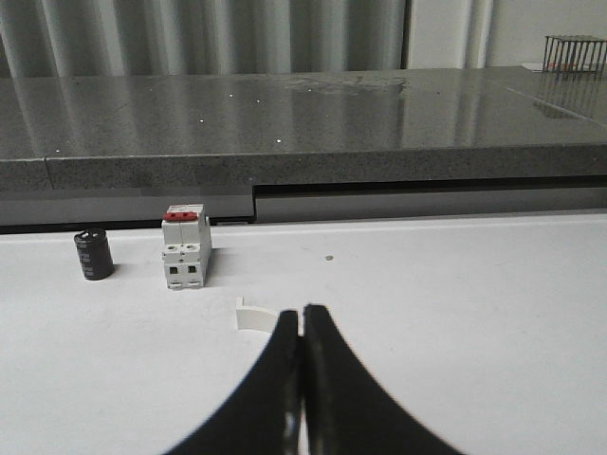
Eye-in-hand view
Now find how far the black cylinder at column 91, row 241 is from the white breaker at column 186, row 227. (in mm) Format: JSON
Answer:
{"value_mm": 95}
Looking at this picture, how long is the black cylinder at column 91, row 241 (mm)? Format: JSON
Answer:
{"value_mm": 52}
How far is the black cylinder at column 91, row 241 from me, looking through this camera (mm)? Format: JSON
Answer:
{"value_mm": 461}
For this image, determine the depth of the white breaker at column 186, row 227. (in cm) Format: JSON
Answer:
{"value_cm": 45.6}
